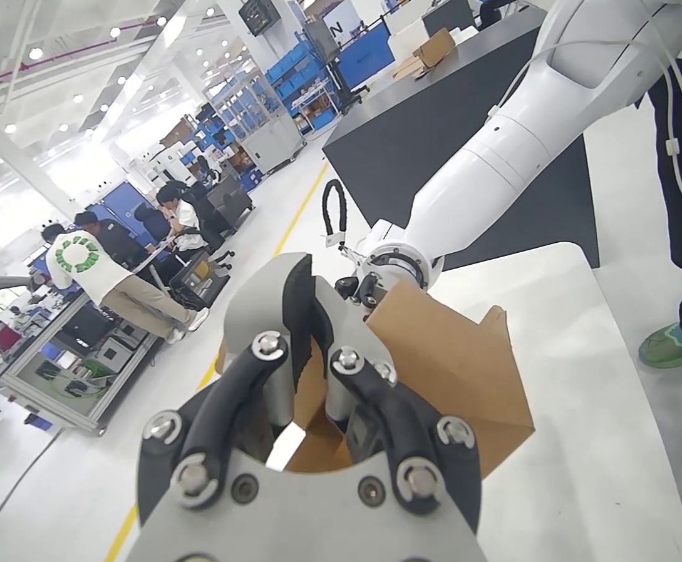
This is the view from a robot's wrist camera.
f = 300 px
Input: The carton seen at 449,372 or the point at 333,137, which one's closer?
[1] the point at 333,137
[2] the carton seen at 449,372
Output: 2
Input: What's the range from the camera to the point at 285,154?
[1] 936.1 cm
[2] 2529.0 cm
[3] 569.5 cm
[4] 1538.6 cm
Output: 3
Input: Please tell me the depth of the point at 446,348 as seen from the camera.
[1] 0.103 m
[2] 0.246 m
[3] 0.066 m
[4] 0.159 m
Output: 4
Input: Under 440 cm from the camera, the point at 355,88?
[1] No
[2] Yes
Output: 1
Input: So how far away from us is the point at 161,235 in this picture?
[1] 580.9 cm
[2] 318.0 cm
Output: 2
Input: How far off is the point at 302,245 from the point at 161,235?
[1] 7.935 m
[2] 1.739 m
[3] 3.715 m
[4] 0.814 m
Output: 2
